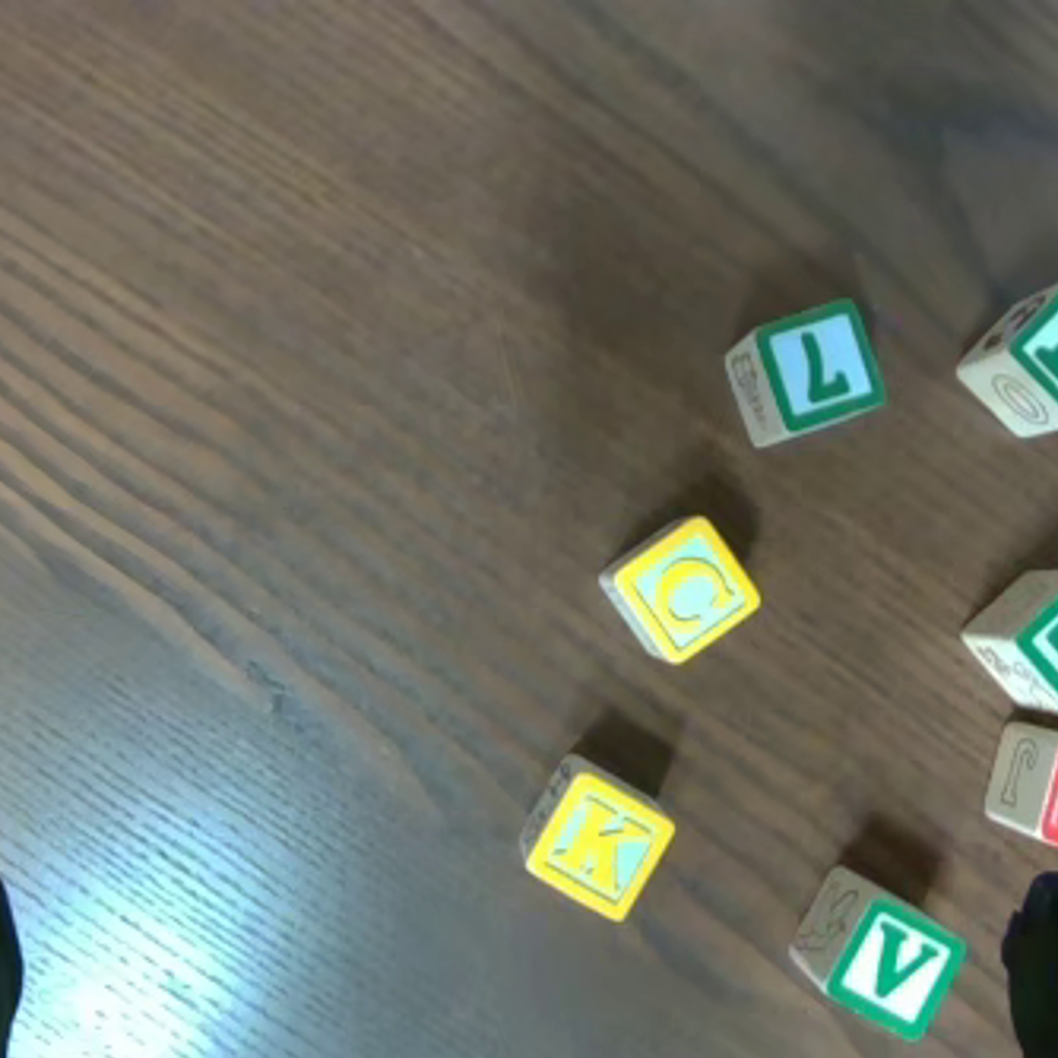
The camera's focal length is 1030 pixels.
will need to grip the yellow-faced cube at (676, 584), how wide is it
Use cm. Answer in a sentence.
From the image, the width of the yellow-faced cube at (676, 584) is estimated at 3.2 centimeters.
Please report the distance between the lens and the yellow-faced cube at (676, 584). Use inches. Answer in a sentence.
The yellow-faced cube at (676, 584) is at a depth of 10.6 inches.
